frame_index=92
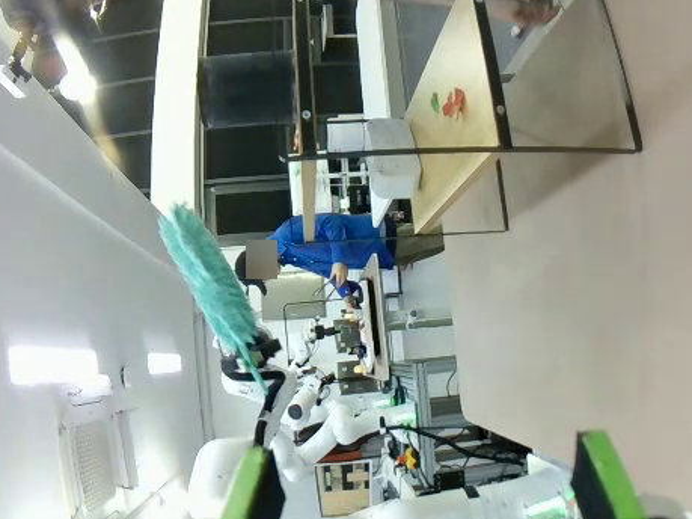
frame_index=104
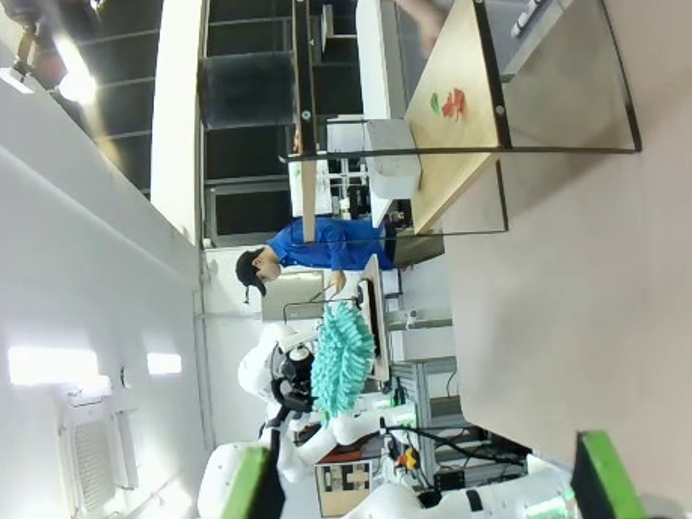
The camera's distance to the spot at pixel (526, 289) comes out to 0.81 m.
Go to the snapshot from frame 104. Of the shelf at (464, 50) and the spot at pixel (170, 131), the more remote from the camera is the spot at pixel (170, 131).
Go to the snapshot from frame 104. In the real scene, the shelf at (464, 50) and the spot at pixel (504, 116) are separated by 0.11 m, point to point.
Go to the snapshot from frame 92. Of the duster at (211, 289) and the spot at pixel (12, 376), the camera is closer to the duster at (211, 289).
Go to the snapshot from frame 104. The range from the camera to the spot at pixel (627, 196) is 0.52 m.
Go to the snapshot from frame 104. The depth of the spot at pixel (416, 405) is 2.32 m.
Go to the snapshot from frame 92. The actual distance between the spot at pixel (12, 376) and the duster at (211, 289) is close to 1.91 m.
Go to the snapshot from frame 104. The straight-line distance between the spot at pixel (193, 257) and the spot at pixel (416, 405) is 4.16 m.
